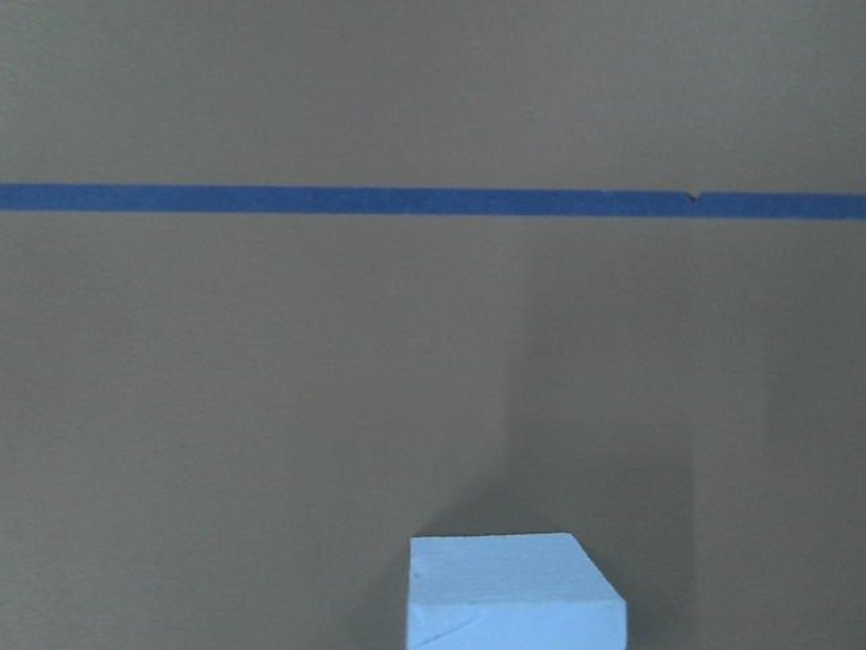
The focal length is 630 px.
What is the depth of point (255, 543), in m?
0.23
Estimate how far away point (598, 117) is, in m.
0.24
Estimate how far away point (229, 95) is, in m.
0.23
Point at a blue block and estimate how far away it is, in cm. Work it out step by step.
Pixel: (491, 592)
Endpoints: (409, 591), (614, 591)
Size in pixels = 614 - 409 = 205 px
True size ≈ 6.0 cm
Distance from the camera = focal length · true size / size in pixels = 630 · 6.0 / 205 = 18.4 cm
